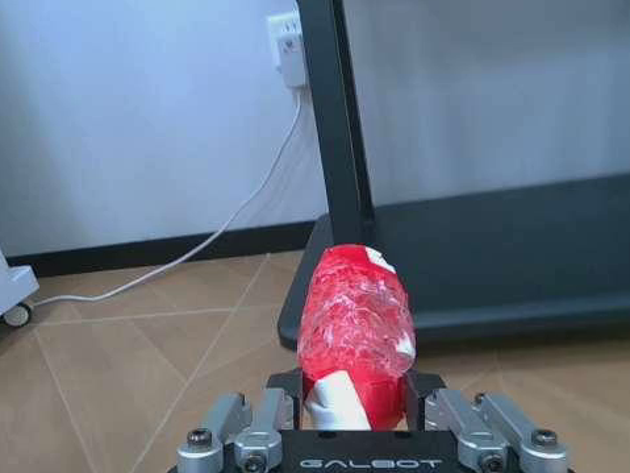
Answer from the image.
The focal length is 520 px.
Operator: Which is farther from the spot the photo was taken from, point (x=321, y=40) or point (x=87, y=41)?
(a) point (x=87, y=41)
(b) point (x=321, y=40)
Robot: (a)
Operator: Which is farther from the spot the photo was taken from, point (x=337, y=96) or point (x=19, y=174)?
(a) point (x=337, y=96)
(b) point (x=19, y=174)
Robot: (b)
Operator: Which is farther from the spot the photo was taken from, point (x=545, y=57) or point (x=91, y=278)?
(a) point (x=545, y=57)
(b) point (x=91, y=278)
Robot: (b)
